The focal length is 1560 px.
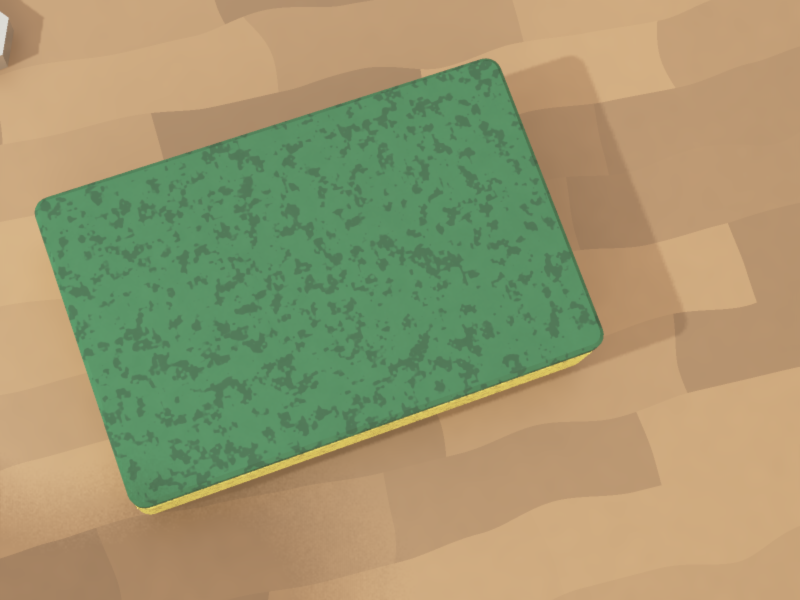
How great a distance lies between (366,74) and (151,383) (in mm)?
97

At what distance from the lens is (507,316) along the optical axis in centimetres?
34.6

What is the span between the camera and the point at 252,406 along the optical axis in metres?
0.337

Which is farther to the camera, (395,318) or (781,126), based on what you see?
(781,126)

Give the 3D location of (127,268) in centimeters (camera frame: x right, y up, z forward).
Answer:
(-5.9, 0.7, 34.0)

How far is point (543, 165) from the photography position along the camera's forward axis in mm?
381

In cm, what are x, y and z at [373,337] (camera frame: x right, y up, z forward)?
(-0.6, -0.8, 34.2)

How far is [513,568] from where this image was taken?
14.19 inches

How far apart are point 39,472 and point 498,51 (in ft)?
0.491

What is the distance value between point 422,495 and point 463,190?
0.234ft

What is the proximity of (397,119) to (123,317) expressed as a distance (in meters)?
0.076

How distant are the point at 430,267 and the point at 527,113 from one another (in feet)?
0.192

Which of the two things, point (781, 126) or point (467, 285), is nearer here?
point (467, 285)

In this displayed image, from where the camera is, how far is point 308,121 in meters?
0.351

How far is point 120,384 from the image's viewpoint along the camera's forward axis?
13.20 inches

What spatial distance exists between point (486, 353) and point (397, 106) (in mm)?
60

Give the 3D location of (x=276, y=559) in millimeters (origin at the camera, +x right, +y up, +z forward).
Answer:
(-28, -59, 356)

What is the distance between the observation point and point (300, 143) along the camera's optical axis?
35.0 cm

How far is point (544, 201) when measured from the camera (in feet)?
1.156

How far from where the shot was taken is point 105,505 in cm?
35.5
